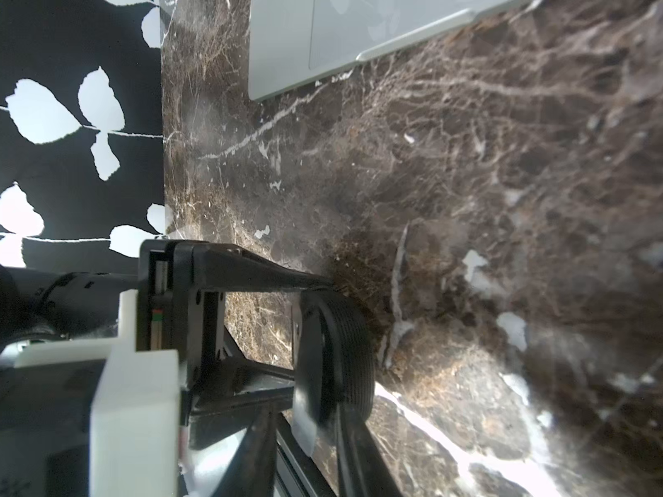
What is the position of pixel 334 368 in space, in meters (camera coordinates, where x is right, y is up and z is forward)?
(0.001, -0.046, 0.114)

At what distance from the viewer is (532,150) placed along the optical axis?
100 millimetres

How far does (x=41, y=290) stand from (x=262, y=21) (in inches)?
8.97

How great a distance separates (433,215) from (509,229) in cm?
2.9

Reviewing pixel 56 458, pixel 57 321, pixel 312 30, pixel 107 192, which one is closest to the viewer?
pixel 56 458

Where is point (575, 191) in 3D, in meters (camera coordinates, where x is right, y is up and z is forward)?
(0.073, 0.016, 0.093)

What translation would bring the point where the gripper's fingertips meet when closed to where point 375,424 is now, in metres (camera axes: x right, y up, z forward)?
(0.033, -0.040, 0.065)

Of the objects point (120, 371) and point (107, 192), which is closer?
point (120, 371)

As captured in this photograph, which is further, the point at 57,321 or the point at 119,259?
the point at 119,259

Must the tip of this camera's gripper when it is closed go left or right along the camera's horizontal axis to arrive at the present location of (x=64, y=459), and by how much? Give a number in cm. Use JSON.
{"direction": "left", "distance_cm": 5.3}

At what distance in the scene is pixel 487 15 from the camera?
0.352 ft

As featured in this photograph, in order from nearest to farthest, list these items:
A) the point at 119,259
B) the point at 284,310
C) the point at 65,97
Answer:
the point at 284,310 < the point at 65,97 < the point at 119,259

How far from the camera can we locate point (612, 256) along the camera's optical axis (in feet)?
0.29

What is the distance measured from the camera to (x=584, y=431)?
94 millimetres

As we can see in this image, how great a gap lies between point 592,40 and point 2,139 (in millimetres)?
741

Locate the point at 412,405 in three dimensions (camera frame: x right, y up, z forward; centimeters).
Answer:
(3.9, -7.2, 13.9)

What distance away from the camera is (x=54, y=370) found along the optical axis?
7.0 centimetres

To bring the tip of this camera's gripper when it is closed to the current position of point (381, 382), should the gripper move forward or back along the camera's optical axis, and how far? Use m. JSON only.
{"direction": "forward", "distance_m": 0.060}

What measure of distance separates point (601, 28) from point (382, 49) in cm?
7.7

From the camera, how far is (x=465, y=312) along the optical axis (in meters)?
0.12

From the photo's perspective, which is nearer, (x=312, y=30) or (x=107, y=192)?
(x=312, y=30)

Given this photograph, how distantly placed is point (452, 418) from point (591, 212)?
89mm

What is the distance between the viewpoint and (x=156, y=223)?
0.61 m

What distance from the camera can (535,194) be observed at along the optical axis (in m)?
0.10

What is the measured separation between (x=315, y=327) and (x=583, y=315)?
0.09 metres

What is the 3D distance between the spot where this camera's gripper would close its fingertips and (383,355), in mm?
69

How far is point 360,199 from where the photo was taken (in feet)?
0.52
